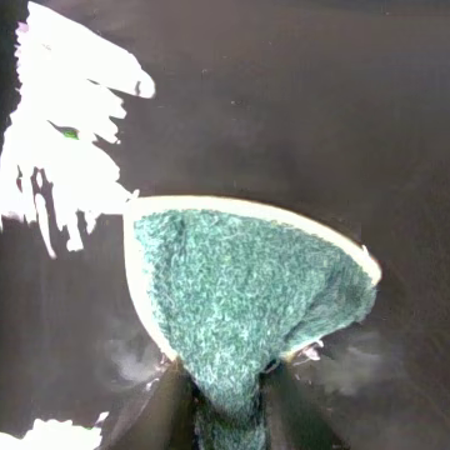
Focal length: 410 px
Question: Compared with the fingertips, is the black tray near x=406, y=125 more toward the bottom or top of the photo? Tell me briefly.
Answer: The black tray near x=406, y=125 is nearer the top of the photo than the fingertips.

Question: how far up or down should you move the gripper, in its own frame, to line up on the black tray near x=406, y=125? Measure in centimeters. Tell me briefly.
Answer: Shift 5.0 centimetres up.

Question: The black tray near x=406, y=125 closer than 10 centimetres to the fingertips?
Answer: Yes.

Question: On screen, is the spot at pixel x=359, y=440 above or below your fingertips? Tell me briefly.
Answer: In the camera image, the spot at pixel x=359, y=440 is below the fingertips.

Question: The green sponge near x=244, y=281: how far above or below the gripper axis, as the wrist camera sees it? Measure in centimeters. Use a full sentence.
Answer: In the end effector's frame, the green sponge near x=244, y=281's up/down displacement from the approach line is 2.4 centimetres up.

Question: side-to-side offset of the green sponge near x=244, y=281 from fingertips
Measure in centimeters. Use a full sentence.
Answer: The side-to-side move that centers the gripper on the green sponge near x=244, y=281 is 0.4 centimetres to the right.

